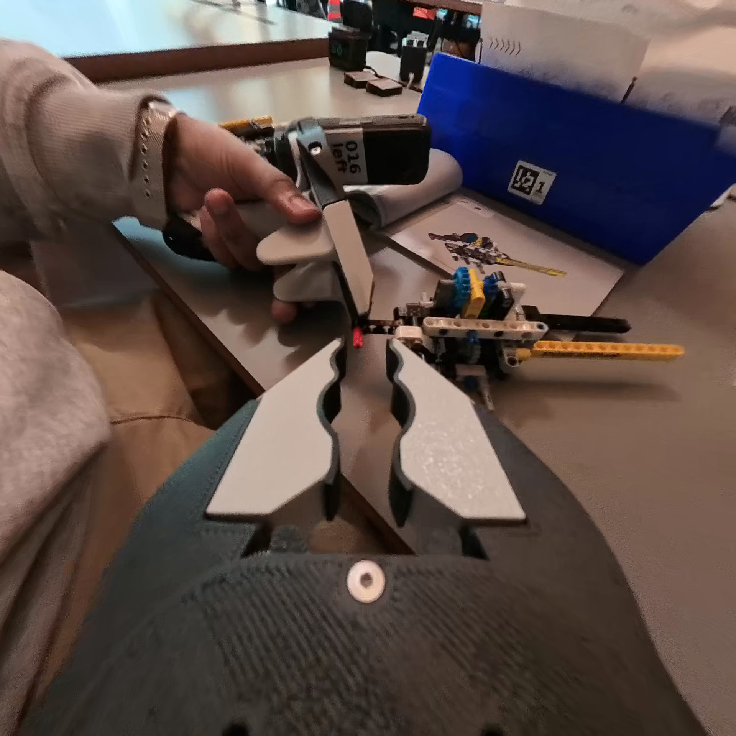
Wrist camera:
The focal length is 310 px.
1. what's the real distance point (8, 652) to point (457, 194)
1) 437 millimetres 2) 851 millimetres 3) 1656 millimetres
1
2. Which is nearer to the camera, would you say: point (431, 104) or point (8, 652)?
1) point (431, 104) 2) point (8, 652)
2
3. Estimate depth: point (707, 201).
1) 146 millimetres 2) 234 millimetres
2
4. At what distance from the camera does point (457, 194) appear?
1) 194 millimetres 2) 342 millimetres
2
5. Quick one: depth of point (355, 692)?
1) 24 millimetres 2) 39 millimetres
2
